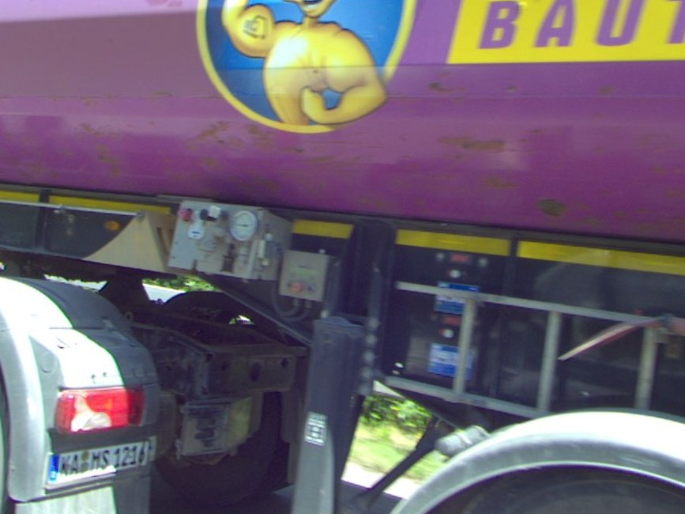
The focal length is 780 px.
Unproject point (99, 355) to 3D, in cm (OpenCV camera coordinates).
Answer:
(-84, 33, 268)

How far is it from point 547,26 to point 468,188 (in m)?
0.58

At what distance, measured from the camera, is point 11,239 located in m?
3.50

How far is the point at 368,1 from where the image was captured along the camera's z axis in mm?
2327

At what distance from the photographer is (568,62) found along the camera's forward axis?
6.82 feet

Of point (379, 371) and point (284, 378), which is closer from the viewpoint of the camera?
point (284, 378)

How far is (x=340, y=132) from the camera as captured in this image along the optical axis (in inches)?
99.7

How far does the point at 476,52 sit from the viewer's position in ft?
7.17

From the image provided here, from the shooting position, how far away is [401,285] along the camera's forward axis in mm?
2580

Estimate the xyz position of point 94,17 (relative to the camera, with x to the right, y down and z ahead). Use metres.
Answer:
(-0.92, -0.85, 2.88)

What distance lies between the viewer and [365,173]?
2.67 m

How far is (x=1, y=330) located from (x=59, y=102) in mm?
886

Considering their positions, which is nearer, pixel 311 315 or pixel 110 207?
pixel 110 207

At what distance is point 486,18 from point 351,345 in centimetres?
214

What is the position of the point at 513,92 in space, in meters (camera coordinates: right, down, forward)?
(0.47, -0.43, 2.17)

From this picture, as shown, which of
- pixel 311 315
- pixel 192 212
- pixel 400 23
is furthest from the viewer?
pixel 311 315

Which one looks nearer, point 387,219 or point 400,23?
point 400,23

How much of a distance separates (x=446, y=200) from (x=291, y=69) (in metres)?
0.65

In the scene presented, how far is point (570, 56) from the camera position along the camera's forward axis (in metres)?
2.08

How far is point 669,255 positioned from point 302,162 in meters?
1.24

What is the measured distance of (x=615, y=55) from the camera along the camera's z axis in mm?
2015

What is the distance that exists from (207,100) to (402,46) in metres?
0.78

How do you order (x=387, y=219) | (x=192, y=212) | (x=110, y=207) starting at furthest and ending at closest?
(x=110, y=207), (x=192, y=212), (x=387, y=219)
